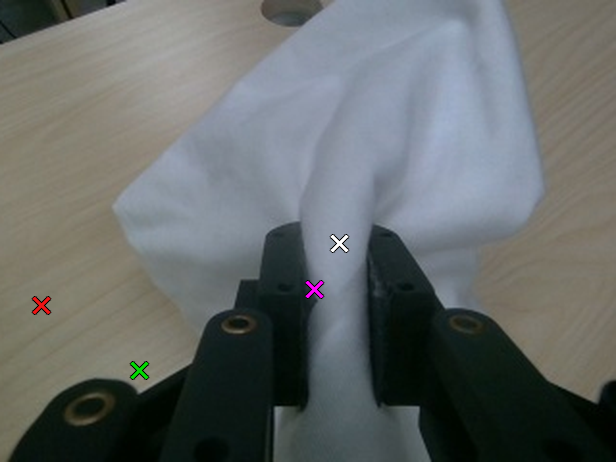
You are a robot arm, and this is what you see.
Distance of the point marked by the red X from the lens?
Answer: Maybe 7.8 in.
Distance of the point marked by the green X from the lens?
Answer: It's roughly 7.3 in from the lens.
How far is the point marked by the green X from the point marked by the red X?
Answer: ~2.4 in
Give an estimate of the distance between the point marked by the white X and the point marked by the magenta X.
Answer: They're about 0.4 in apart.
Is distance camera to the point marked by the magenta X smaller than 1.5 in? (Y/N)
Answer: N
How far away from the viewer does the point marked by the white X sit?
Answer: 3.6 in.
